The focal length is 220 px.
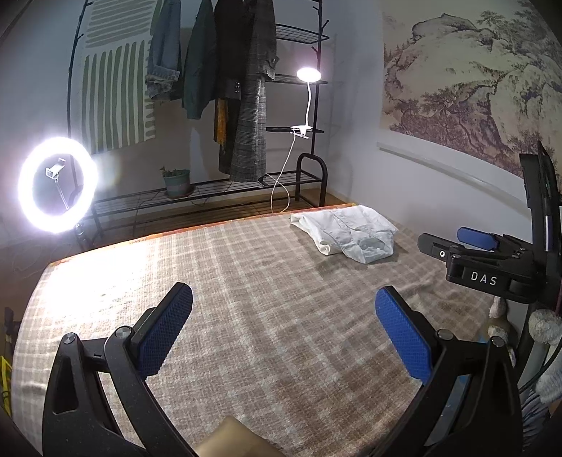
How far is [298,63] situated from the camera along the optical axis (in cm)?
134.1

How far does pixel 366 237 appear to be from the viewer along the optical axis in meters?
0.555

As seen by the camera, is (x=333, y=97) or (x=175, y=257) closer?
(x=175, y=257)

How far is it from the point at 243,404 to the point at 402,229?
0.694 m

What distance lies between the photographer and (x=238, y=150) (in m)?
0.948

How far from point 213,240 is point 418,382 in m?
0.557

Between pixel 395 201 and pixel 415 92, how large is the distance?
68.2 centimetres

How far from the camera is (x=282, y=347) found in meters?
0.304

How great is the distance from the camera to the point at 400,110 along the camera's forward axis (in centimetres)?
101.4

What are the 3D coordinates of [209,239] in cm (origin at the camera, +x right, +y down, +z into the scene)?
(-19.3, 3.1, 57.5)

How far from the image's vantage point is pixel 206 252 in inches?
20.53

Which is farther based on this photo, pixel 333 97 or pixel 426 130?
pixel 333 97

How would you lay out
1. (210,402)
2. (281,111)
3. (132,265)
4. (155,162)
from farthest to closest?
(281,111)
(155,162)
(132,265)
(210,402)

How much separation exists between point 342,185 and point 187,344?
64.72 inches

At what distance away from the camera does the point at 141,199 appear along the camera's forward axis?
43.28 inches

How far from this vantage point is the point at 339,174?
1721 mm

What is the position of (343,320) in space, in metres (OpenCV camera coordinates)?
(0.110, 0.162, 0.353)

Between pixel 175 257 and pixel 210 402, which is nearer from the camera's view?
pixel 210 402

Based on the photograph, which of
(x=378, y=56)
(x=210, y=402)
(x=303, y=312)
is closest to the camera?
(x=210, y=402)

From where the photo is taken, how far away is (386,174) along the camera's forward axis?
127.1cm

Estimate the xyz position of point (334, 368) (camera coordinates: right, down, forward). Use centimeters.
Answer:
(7.8, 20.4, 26.9)

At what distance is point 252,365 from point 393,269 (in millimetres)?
395

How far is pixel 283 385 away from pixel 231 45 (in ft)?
3.691
